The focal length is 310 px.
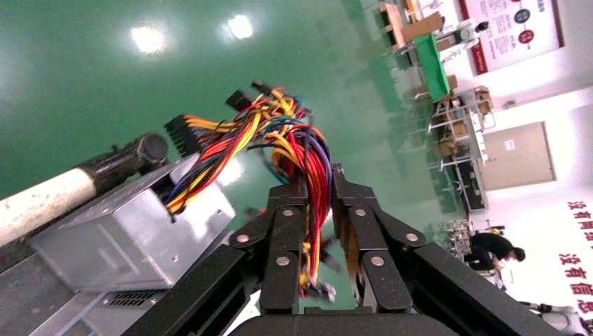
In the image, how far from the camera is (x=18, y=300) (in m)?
0.251

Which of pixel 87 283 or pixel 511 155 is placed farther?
pixel 511 155

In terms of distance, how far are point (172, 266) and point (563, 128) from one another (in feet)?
20.145

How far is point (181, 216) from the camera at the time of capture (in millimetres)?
232

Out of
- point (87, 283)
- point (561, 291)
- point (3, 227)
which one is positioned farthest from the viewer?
point (561, 291)

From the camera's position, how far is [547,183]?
496.6cm

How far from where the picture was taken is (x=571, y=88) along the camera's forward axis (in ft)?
14.803

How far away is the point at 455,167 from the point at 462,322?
5.211 m

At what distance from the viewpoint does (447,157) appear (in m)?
4.694

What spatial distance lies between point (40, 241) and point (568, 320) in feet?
12.581

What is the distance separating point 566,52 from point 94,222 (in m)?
6.080

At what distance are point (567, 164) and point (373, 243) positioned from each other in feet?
20.763

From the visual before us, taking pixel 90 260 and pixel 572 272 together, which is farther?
pixel 572 272

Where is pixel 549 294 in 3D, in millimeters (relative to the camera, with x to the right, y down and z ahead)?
(3132, 1531, 3759)

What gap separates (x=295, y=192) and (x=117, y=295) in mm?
221

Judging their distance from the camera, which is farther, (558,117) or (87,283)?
(558,117)

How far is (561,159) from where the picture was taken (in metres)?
4.796

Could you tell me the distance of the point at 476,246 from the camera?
4.020 meters

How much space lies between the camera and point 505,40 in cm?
457.0

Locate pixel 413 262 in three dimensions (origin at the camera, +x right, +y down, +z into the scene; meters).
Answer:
(0.035, 0.028, 0.092)

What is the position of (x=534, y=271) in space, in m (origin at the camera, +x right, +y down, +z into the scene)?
(3.159, 1.336, 4.036)

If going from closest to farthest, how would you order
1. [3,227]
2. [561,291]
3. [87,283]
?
[3,227] < [87,283] < [561,291]

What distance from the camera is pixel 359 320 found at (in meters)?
0.064
